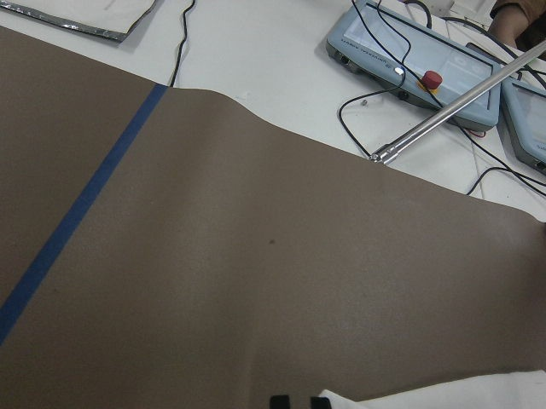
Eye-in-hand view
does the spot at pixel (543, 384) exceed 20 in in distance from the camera no
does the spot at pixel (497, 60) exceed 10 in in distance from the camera yes
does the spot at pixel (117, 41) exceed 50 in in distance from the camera no
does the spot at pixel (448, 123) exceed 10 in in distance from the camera yes
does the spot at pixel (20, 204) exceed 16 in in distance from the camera no
